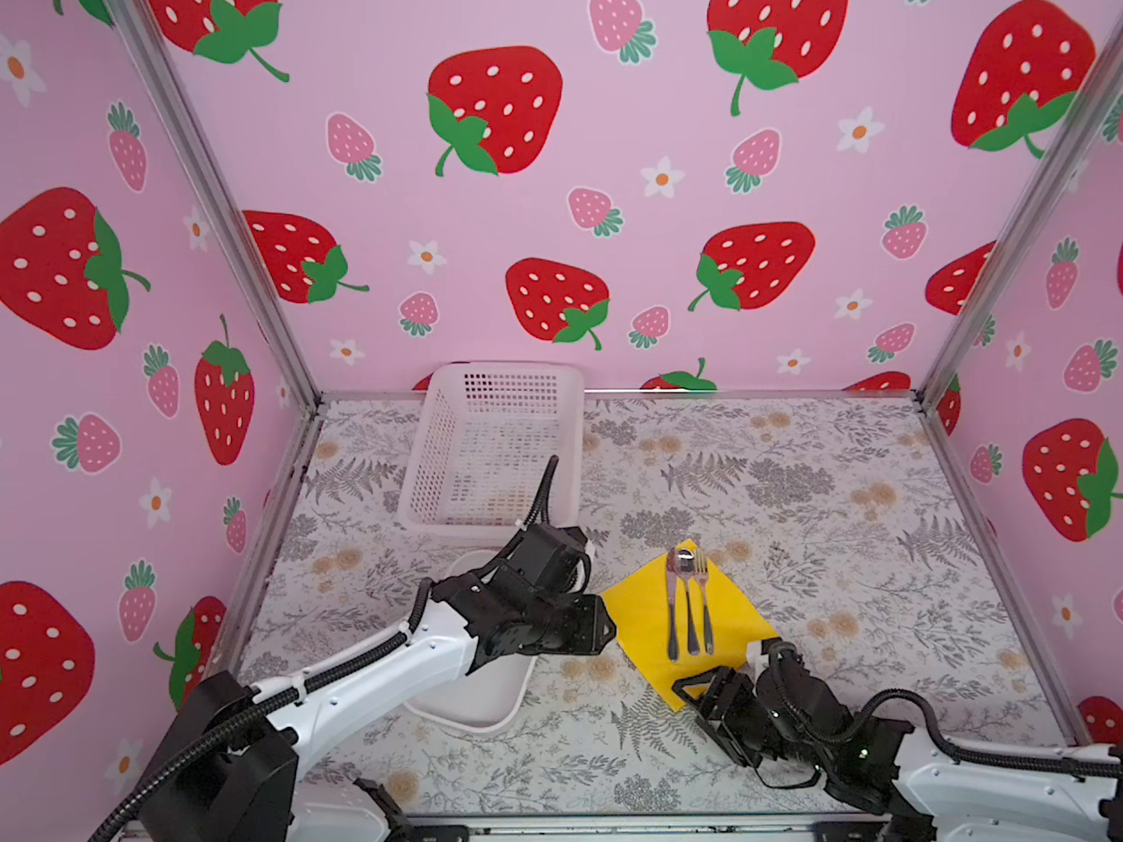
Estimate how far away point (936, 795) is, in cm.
58.1
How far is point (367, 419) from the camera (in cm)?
121.1
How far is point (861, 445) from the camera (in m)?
1.17
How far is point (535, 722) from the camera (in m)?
0.86
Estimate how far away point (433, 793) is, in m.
0.81
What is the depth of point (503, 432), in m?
1.18
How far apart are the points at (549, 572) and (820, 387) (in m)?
0.85
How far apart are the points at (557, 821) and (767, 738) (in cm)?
28.3
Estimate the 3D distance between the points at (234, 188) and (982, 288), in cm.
119.2
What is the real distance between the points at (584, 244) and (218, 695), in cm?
82.3
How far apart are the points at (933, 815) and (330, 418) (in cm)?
108.6
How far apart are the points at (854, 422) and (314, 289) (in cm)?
98.7
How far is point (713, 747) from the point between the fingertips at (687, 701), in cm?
6.8
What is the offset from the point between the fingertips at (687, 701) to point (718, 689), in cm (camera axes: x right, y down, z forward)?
2.4, -4.5, -8.0
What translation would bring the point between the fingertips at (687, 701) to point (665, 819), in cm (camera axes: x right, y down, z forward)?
-3.5, 11.7, -6.4
